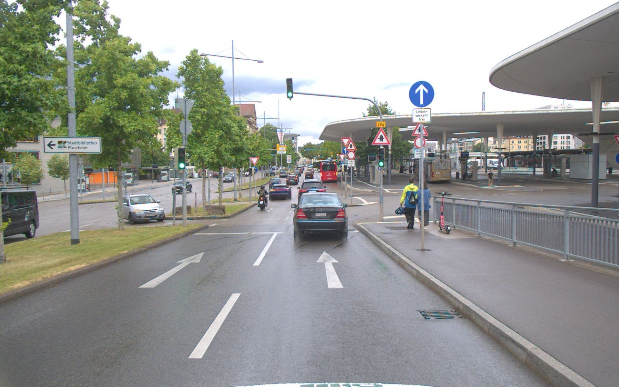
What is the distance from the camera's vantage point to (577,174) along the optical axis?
64.9 m

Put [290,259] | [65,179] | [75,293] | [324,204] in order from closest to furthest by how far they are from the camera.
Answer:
[75,293] → [290,259] → [324,204] → [65,179]

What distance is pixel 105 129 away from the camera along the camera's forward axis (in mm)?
17912

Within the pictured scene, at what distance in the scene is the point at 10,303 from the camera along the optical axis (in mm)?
7122

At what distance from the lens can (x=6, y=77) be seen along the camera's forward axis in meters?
9.48

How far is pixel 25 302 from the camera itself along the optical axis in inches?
284

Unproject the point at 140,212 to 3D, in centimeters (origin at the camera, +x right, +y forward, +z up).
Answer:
(-875, 2609, -105)

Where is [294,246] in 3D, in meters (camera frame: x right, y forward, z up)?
(-0.56, 14.20, -1.47)

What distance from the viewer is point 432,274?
871 centimetres

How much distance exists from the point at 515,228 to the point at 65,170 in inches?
3088

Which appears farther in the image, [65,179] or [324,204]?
[65,179]

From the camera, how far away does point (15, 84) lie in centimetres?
951

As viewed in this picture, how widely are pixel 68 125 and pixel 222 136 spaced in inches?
490

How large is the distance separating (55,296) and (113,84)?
11262 mm

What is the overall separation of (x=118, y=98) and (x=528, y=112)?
47866 mm

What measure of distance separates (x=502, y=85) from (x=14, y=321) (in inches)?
1273

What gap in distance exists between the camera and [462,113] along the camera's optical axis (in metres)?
57.0

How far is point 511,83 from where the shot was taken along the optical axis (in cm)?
3117

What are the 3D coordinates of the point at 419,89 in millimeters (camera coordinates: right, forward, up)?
(2396, 11909, 2188)

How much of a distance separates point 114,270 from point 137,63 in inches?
380

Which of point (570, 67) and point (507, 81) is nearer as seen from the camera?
point (570, 67)

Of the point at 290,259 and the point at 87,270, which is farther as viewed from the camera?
the point at 290,259

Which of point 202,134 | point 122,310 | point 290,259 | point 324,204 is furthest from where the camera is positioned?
point 202,134
